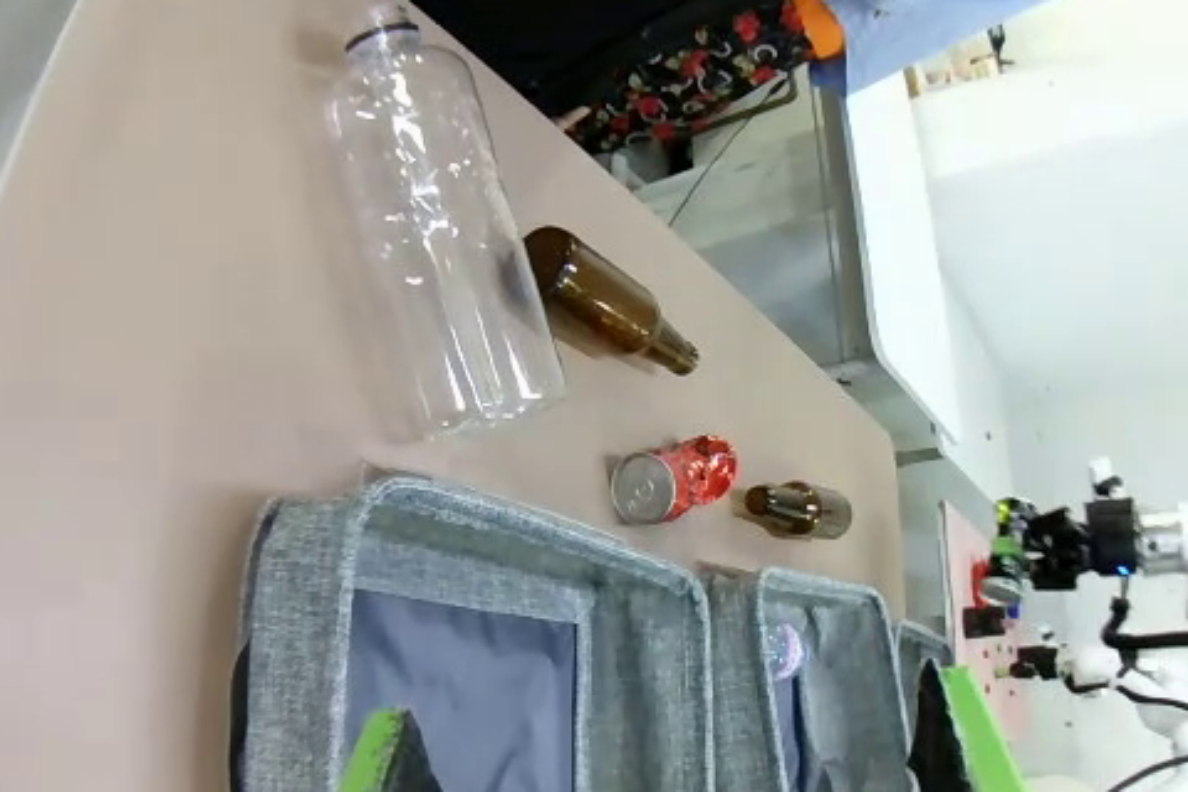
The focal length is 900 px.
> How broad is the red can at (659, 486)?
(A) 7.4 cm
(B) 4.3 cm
B
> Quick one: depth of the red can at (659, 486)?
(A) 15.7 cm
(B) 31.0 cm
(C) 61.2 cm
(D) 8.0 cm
C
